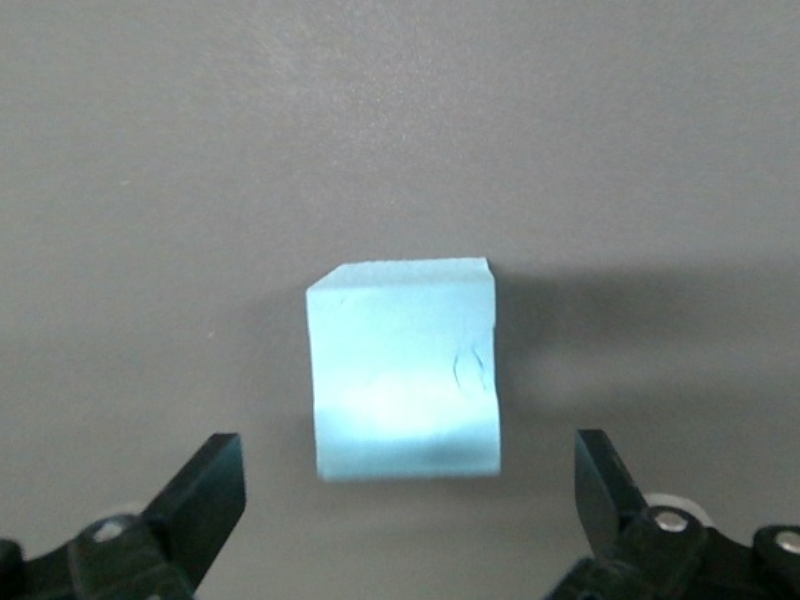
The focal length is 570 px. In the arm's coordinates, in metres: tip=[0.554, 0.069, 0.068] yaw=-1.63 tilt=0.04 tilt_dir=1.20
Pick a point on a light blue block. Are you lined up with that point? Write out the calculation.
Light blue block: at (402, 331)
Going straight down, the gripper lands at: (413, 460)
Offset right in the picture ≈ -0.002 m
Offset up in the picture ≈ 0.039 m
Picture right, in the arm's axes = (cos(yaw), sin(yaw)) = (cos(-1.63), sin(-1.63)) = (-0.059, -0.998)
Picture up, in the arm's axes = (-sin(yaw), cos(yaw)) = (0.998, -0.059)
Move = offset right × picture right + offset up × picture up = -0.002 × (-0.059, -0.998) + 0.039 × (0.998, -0.059) = (0.039, 0.000) m
New position = tip + move = (0.554, 0.069) + (0.039, 0.000) = (0.593, 0.069) m
Distance to move = √(0.039² + 0.000²) = 0.039 m
Lined up (within 0.02 m)? 0.039 ≥ 0.02, so no
